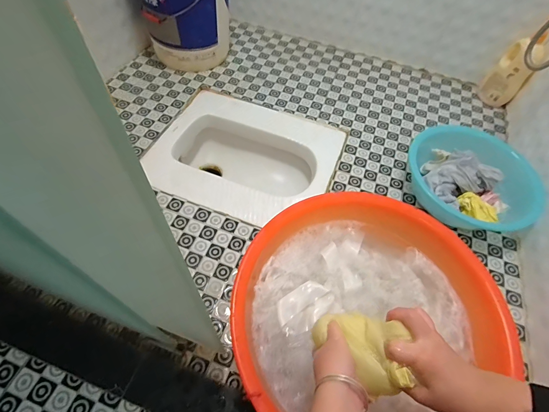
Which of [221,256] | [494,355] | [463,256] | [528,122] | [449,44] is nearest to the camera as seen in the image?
[494,355]

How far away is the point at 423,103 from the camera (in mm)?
1018

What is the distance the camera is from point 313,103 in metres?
0.99

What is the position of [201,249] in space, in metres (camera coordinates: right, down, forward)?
(-0.168, 0.099, 0.689)

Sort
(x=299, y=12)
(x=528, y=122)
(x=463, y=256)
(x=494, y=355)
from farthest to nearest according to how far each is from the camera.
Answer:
(x=299, y=12)
(x=528, y=122)
(x=463, y=256)
(x=494, y=355)

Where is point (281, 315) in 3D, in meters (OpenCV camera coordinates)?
(0.014, 0.198, 0.545)

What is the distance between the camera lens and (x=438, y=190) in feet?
2.47

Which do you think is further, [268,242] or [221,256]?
[221,256]

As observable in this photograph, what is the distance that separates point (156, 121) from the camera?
2.957 ft

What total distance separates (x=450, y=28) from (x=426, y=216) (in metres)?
0.71

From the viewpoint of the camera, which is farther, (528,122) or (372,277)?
(528,122)

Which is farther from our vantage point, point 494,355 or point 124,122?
point 124,122

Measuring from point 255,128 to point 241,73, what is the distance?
0.25 metres

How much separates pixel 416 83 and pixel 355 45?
256mm

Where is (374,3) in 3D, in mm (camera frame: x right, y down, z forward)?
(325, -659, 975)

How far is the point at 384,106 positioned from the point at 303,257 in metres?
0.66

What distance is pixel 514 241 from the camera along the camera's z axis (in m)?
0.75

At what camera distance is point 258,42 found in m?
1.15

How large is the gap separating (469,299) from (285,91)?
79.4cm

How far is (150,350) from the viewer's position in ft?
1.86

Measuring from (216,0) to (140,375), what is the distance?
3.219 ft

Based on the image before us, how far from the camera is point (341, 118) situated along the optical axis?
966 millimetres

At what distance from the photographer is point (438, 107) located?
1010 millimetres
